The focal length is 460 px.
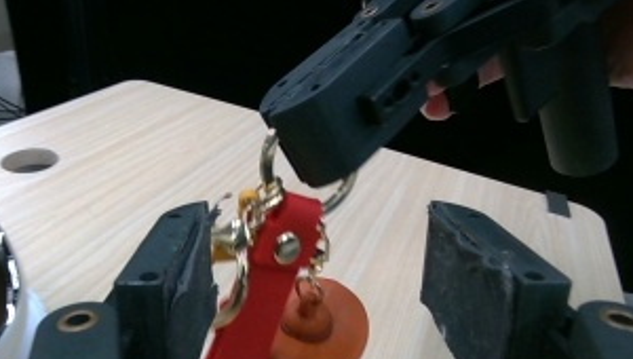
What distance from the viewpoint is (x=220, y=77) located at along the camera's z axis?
3.887ft

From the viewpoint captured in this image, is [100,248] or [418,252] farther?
[418,252]

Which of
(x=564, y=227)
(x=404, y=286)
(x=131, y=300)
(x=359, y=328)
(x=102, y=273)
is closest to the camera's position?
(x=131, y=300)

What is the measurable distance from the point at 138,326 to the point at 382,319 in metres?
0.26

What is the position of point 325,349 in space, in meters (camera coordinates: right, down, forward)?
(0.003, 0.048, 0.129)

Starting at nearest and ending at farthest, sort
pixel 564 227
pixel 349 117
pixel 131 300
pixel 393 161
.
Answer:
pixel 131 300
pixel 349 117
pixel 564 227
pixel 393 161

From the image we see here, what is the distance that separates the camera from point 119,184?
39.6 centimetres

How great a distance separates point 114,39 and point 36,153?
100.1 centimetres

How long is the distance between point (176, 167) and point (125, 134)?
9.4 centimetres

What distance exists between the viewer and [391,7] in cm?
13.7

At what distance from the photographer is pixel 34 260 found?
302mm

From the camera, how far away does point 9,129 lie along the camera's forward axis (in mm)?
462

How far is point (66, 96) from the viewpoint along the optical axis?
134.6 cm

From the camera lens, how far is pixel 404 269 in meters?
0.36

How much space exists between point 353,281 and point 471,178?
234 millimetres

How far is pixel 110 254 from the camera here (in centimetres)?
31.8

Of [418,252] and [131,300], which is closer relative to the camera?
[131,300]

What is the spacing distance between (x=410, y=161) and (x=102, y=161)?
32.2 centimetres

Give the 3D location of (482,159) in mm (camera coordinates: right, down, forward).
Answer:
(323, -38, 928)

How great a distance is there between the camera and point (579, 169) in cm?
20.2

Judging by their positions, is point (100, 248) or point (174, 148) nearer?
point (100, 248)

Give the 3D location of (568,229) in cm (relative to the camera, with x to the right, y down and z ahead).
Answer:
(23.6, 4.7, 44.5)

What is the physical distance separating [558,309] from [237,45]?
44.75 inches
